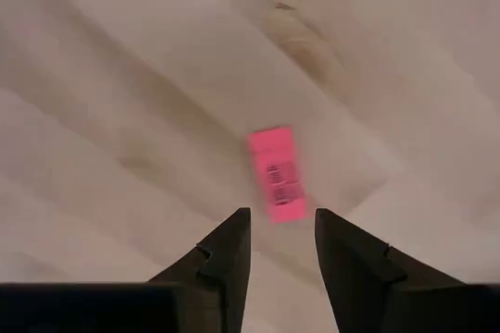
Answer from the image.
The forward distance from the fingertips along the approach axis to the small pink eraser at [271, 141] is 43 mm.
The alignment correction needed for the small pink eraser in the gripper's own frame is 4 mm left and 17 mm up.
